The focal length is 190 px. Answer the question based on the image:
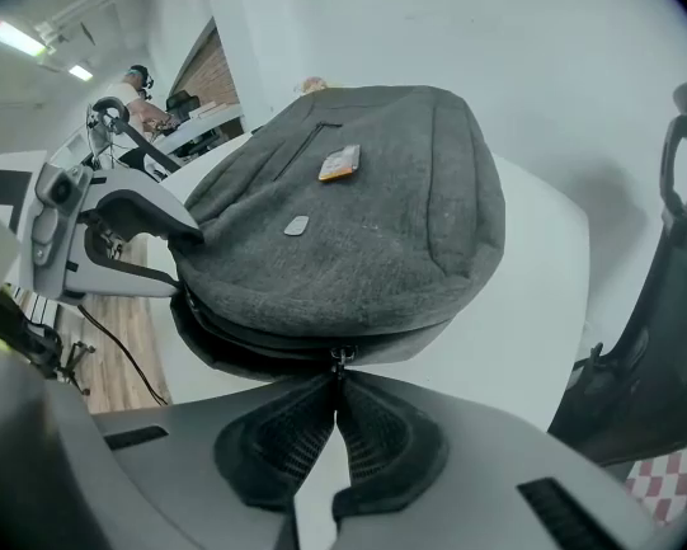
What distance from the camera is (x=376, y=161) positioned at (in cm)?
17.1

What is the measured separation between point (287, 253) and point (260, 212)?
0.06 metres

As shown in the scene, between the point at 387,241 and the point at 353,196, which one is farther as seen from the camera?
the point at 353,196

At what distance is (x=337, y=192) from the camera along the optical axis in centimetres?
16.4

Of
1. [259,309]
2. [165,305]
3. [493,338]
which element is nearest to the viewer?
[259,309]

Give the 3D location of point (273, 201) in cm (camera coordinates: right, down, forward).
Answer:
(-6.7, -7.1, 17.1)

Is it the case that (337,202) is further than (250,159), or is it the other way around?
(250,159)

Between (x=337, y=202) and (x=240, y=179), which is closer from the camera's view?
(x=337, y=202)

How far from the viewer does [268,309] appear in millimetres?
106

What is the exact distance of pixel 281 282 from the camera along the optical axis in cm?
12.9

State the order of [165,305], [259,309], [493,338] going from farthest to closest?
[165,305] > [493,338] > [259,309]

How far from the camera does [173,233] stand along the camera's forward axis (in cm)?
12.7

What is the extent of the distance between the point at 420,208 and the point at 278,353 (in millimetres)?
146

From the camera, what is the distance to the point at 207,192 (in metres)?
0.19

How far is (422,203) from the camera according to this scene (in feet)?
0.46

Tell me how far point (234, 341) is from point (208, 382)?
75 mm

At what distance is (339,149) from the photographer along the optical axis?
0.645 ft

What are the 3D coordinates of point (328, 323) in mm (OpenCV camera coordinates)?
(-8, 26, 100)

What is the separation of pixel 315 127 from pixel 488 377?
34.5 centimetres

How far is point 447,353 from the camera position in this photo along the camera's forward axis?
13.1 cm

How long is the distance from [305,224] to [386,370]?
135 millimetres

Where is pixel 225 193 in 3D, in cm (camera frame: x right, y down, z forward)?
(-13.4, -9.2, 18.7)

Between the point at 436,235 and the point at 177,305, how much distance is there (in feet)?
0.71
